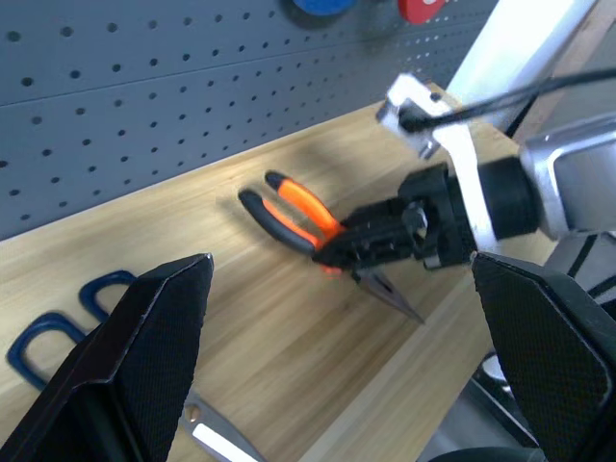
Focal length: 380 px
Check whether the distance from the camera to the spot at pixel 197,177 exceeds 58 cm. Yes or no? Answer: no
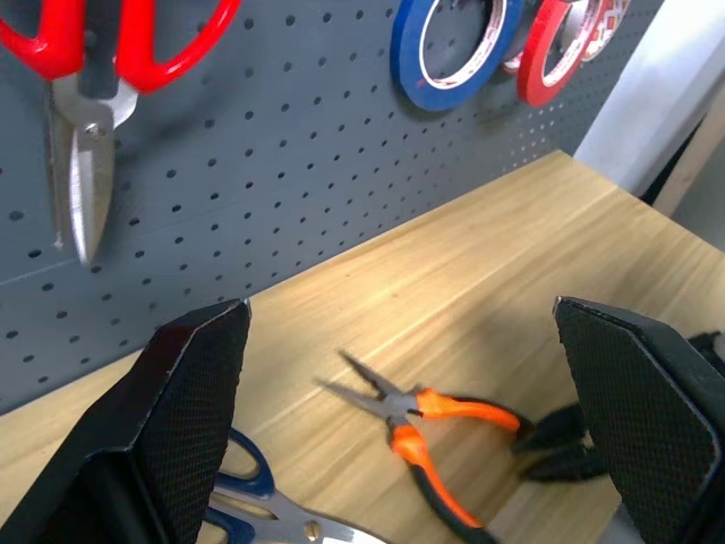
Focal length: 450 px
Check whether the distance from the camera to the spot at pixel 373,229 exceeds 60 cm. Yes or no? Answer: no
